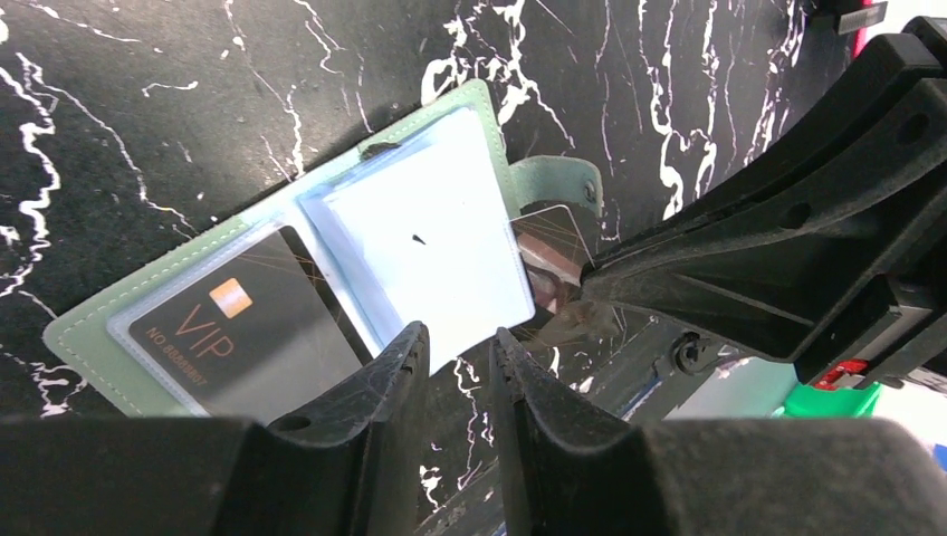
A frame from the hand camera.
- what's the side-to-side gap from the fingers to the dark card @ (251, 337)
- Left by 6.6 cm.
